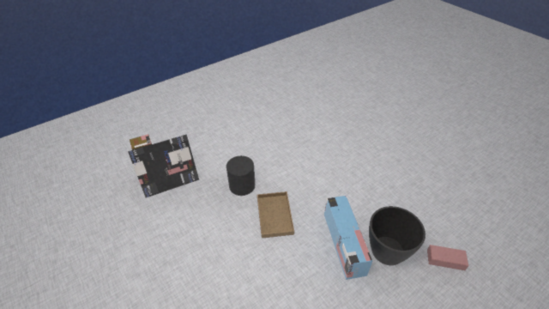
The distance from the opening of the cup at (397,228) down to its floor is 6.5 cm.
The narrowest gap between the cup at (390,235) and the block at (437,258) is 3.2 cm.
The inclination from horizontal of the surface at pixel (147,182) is 75 degrees.
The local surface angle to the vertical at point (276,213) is 90 degrees.
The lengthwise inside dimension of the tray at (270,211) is 8.6 cm.
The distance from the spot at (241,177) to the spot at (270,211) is 8.4 cm.
